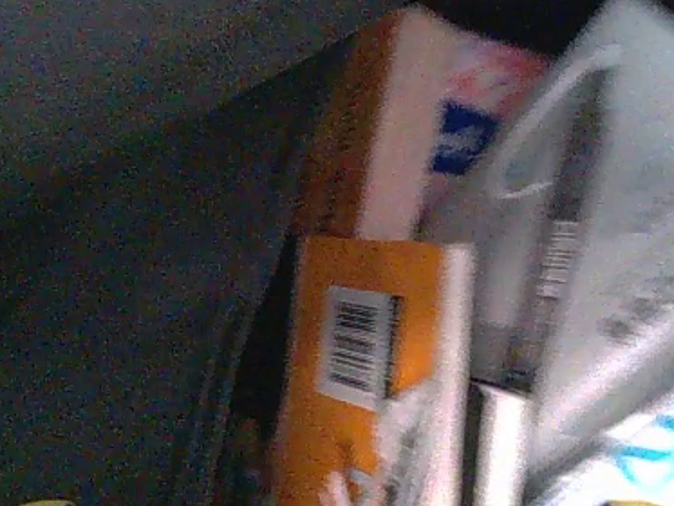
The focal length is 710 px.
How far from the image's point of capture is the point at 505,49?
0.207 meters

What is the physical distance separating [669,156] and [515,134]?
0.137 feet

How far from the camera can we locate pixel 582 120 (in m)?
0.188

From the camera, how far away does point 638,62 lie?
0.599 ft

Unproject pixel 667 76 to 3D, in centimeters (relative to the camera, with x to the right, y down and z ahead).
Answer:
(8.2, -4.4, 17.7)

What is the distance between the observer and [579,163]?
18.6 cm

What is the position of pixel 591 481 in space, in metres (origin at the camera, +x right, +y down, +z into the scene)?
(0.062, 0.056, 0.172)

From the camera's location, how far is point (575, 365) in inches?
6.91

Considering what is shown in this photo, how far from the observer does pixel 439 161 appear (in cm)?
20.2

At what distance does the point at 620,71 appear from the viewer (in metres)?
0.185

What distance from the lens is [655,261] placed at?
0.169 metres

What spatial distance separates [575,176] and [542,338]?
4.3cm

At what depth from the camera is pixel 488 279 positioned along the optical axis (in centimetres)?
19.3

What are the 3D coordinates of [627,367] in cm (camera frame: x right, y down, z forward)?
(6.9, 2.7, 16.9)
